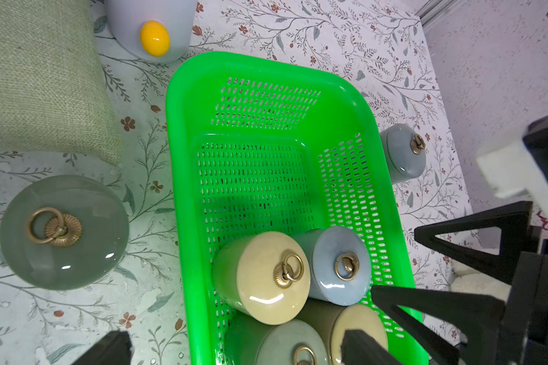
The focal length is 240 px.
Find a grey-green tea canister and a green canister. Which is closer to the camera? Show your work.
Grey-green tea canister: at (65, 256), depth ≈ 16.2 cm
Green canister: at (278, 357), depth ≈ 20.3 cm
Compare the depths: 16.2 < 20.3
Closer to the camera: grey-green tea canister
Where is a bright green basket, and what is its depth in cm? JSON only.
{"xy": [278, 160], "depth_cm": 35.2}
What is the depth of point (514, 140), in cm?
12.5
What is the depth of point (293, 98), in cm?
29.4
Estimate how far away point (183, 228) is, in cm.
18.6
